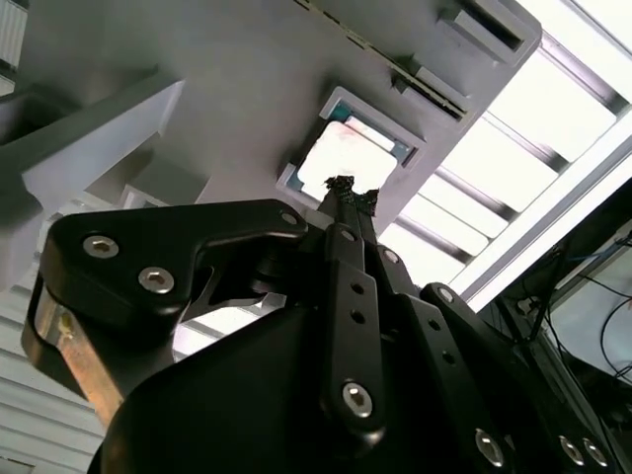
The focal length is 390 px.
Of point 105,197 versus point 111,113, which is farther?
point 105,197

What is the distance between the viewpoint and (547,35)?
19.2 centimetres

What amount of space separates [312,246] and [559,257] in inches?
46.49

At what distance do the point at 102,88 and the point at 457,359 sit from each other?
215 mm

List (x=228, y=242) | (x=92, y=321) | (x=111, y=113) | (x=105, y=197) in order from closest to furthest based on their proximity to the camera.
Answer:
1. (x=92, y=321)
2. (x=228, y=242)
3. (x=111, y=113)
4. (x=105, y=197)

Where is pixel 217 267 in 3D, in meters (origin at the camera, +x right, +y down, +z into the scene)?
(-0.024, 0.008, 0.100)

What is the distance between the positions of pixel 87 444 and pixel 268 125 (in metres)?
0.394

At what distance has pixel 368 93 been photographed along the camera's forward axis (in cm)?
20.3

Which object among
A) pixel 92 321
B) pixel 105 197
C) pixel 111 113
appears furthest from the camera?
pixel 105 197

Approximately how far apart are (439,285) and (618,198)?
1.220 m

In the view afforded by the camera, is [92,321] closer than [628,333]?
Yes

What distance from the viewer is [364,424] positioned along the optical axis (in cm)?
6.0

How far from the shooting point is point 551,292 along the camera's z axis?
1.028 meters

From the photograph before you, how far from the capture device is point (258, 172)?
0.228 metres

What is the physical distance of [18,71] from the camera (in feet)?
0.665

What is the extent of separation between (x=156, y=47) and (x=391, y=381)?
19.3 centimetres

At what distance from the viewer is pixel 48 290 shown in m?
0.074

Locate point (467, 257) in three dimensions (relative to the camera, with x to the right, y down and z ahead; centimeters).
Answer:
(10.5, 1.5, 26.7)

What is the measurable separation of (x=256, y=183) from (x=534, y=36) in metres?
0.155

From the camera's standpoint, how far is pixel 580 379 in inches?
60.08

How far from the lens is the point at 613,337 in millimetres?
1262

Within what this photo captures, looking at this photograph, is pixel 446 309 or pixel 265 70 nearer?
pixel 446 309

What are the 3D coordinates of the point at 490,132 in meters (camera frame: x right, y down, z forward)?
(0.099, -0.057, 0.219)
